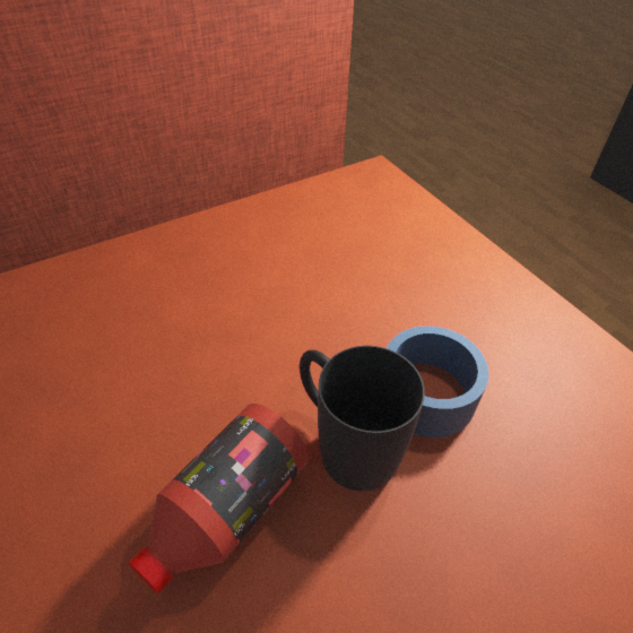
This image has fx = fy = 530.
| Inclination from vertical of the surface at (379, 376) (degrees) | 1° |
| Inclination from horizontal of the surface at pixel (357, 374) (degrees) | 89° |
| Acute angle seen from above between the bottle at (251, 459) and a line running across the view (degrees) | 53° |
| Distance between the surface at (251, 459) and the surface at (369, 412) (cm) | 13.4 centimetres |
